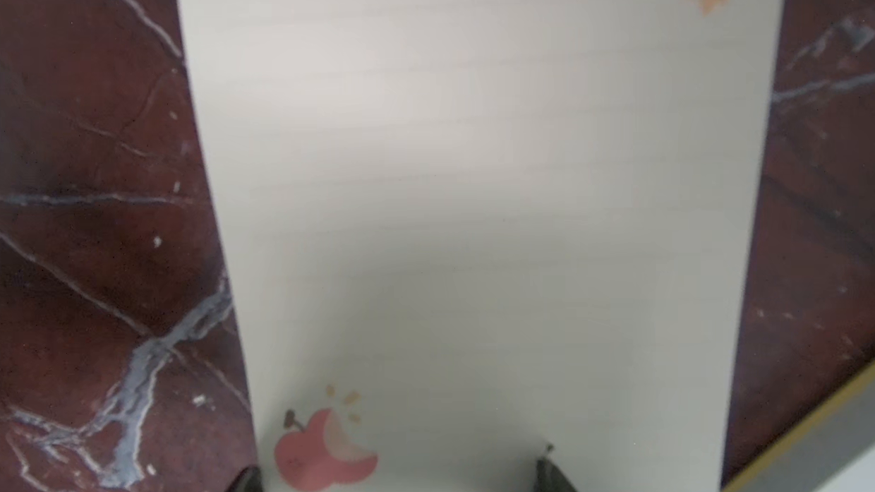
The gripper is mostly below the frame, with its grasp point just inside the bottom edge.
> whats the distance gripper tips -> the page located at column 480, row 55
~3.1 in.
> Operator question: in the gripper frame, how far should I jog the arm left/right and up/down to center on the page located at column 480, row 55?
Right: 0.5 in, then up: 3.0 in.
